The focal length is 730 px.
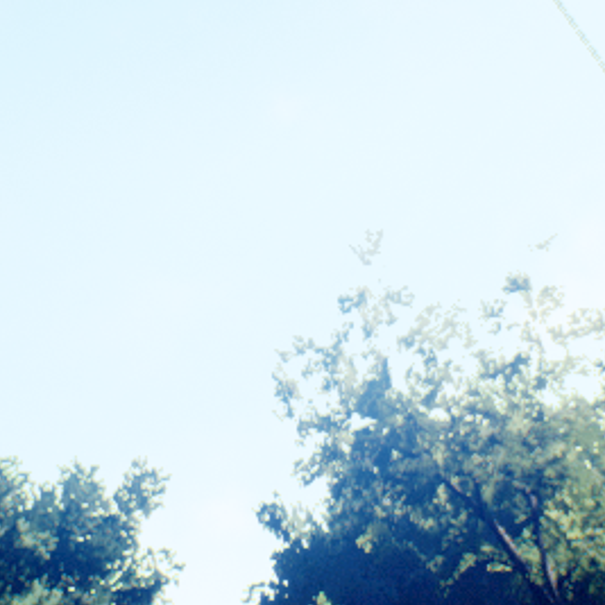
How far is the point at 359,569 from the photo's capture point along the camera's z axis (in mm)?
81879

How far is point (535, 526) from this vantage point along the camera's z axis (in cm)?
3565

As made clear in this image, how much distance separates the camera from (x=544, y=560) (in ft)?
113

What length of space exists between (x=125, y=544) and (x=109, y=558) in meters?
1.34

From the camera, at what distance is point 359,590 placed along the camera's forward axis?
269 feet

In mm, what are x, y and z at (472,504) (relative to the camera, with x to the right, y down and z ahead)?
(7477, 8713, 34361)

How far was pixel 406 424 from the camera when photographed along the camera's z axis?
105 ft

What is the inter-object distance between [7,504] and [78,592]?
829 centimetres

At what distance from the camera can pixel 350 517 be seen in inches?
3360

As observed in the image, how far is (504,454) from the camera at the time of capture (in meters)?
32.7

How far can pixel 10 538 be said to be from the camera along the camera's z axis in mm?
52589

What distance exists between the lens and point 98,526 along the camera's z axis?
55.5 metres

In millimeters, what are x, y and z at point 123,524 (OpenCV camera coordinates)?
(-12840, 15591, 55952)

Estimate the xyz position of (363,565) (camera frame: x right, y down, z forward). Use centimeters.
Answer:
(650, 2756, 8458)
